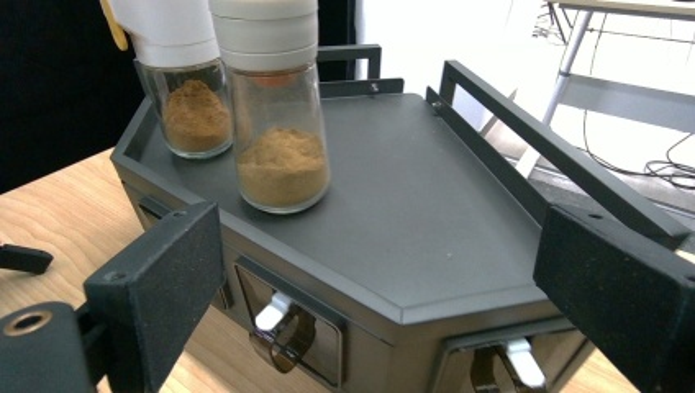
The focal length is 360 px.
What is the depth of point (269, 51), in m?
0.17
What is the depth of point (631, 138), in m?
1.98
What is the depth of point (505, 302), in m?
0.15
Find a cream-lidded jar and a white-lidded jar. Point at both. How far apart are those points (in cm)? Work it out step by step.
Cream-lidded jar: at (266, 28), depth ≈ 16.8 cm
White-lidded jar: at (168, 25), depth ≈ 21.9 cm
Difference in the image plane ≈ 7.7 cm
Depth difference = 21.9 - 16.8 = 5.1 cm
Straight-line distance = sqrt(difference in the image plane^2 + depth difference^2) = sqrt(7.7^2 + 5.1^2) = 9.2 cm
